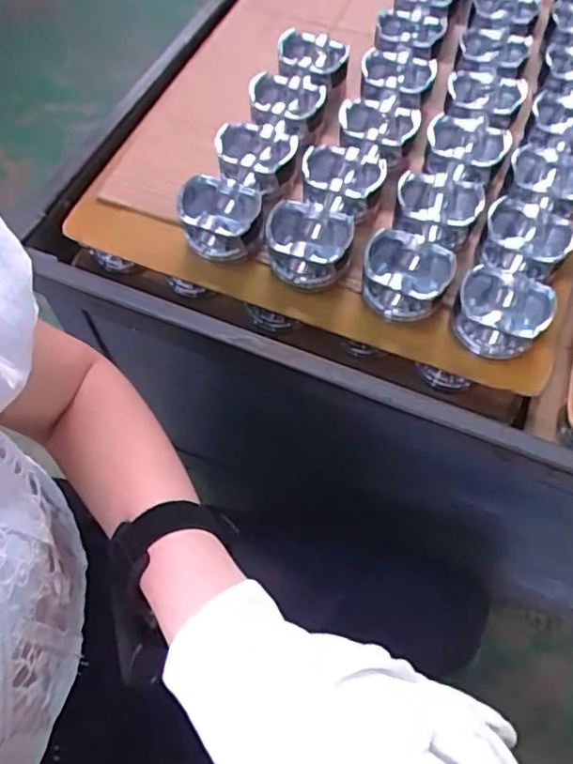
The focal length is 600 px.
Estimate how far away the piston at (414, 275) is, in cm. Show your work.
Edge pixels: (362, 275), (454, 275)
Physical span: about 8.8 cm
Span in the image = 454 - 362 = 92 px
Depth = focal length * physical span / span in the image = 600 * 8.8 / 92 = 57.4 cm
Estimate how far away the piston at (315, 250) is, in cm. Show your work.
Edge pixels: (309, 203), (309, 290)
Physical span: about 8.5 cm
Span in the image = 290 - 203 = 87 px
Depth = focal length * physical span / span in the image = 600 * 8.5 / 87 = 58.6 cm
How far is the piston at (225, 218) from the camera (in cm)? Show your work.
Edge pixels: (220, 177), (220, 262)
Physical span: about 8.5 cm
Span in the image = 262 - 177 = 85 px
Depth = focal length * physical span / span in the image = 600 * 8.5 / 85 = 60.0 cm
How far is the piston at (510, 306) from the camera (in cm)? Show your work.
Edge pixels: (458, 290), (552, 322)
Physical span: about 9.1 cm
Span in the image = sqrt((552 - 458)^2 + (322 - 290)^2) = 99 px
Depth = focal length * physical span / span in the image = 600 * 9.1 / 99 = 55.2 cm
